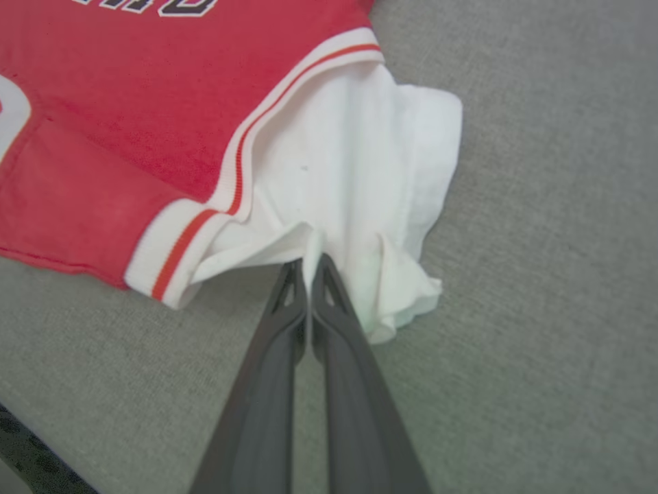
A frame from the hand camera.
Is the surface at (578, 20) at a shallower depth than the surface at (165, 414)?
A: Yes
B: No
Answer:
B
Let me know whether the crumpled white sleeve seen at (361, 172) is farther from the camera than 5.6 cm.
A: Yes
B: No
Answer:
A
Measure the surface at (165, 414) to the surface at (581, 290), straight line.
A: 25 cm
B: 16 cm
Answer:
B
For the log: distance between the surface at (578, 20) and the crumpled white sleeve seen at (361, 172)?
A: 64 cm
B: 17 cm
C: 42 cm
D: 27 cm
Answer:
B
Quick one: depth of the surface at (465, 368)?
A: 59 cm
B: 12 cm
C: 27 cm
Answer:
B
